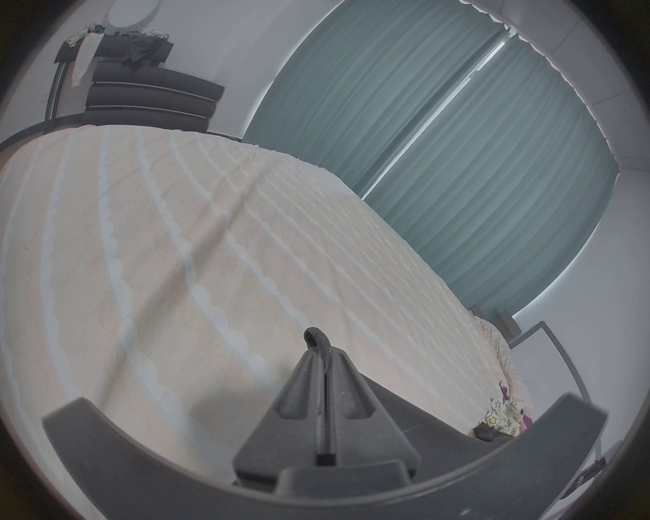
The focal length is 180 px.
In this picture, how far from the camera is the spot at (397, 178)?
129.0 cm
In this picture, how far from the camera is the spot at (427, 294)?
61.0 cm
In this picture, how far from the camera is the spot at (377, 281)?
41.4 cm
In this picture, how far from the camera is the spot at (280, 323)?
18.7 cm
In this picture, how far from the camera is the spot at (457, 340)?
50.4 cm
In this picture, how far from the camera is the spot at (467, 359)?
44.7 cm
